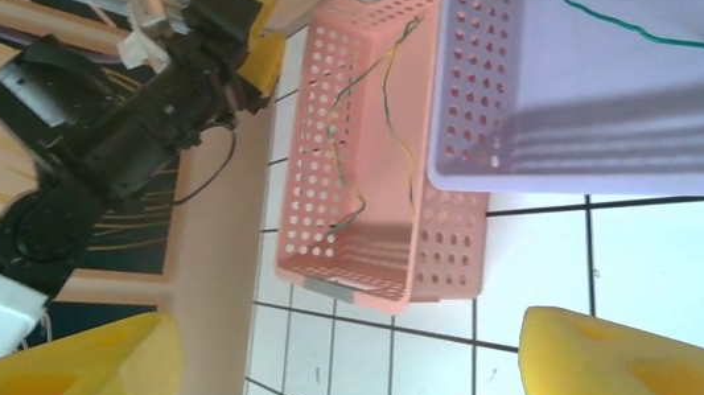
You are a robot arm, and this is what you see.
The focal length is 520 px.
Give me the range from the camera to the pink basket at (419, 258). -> 37.3 cm
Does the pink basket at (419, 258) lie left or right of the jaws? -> Right
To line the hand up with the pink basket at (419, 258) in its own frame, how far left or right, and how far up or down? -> Right by 5.5 cm, down by 16.7 cm
